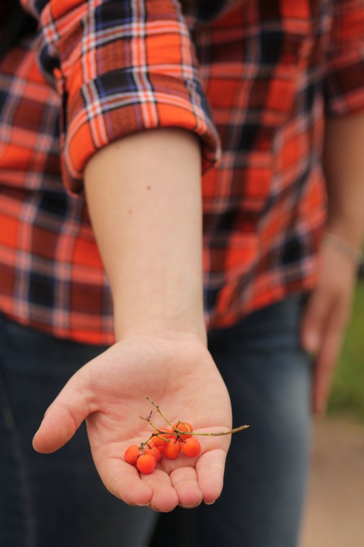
If you measured the sprig of berries with a tape, what would you get along its longest side? -> Approx. 73 mm.
